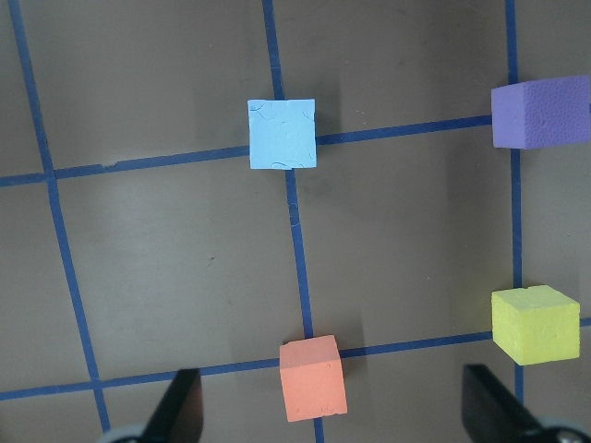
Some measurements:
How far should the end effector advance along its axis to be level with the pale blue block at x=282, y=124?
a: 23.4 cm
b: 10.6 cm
a

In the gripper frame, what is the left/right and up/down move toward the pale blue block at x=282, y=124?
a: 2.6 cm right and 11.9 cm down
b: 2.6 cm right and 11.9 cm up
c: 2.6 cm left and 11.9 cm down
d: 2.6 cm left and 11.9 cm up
d

